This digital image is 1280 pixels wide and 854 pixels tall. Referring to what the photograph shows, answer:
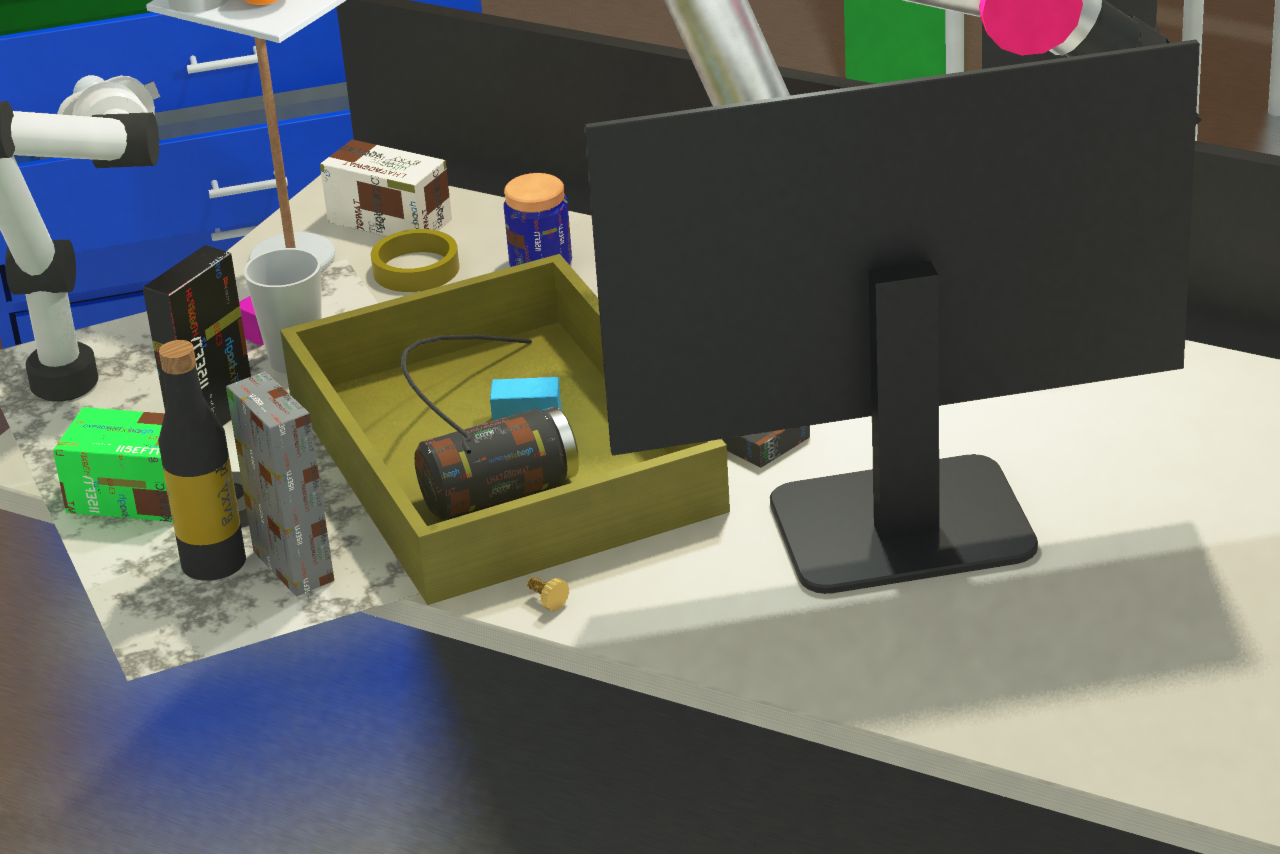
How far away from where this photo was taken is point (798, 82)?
3016mm

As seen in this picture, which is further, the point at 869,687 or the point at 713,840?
the point at 713,840

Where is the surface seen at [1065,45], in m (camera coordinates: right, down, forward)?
(0.414, -0.371, 2.815)

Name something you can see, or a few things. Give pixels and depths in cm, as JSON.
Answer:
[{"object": "box", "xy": [280, 482], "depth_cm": 254.7}, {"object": "bottle", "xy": [197, 472], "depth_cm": 257.9}]

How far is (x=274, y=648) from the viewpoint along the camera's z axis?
359.2 centimetres

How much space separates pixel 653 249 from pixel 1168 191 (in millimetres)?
453

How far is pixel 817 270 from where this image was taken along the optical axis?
248.0 cm

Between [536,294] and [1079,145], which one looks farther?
[536,294]

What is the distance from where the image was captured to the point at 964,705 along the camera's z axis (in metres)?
2.429

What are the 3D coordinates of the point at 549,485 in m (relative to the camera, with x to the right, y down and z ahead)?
(-0.085, 0.055, 2.706)

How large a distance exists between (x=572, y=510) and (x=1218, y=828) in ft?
2.154

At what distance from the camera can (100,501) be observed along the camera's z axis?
8.962 ft

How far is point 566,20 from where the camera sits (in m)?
5.048

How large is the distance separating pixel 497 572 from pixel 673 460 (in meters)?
0.189

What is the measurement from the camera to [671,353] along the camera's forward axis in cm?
249.9

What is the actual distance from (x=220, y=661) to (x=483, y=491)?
3.309ft

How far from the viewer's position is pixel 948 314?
2.529m

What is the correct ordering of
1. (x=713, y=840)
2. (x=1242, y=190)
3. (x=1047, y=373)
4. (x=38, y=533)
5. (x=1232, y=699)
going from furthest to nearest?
(x=38, y=533) → (x=713, y=840) → (x=1242, y=190) → (x=1047, y=373) → (x=1232, y=699)
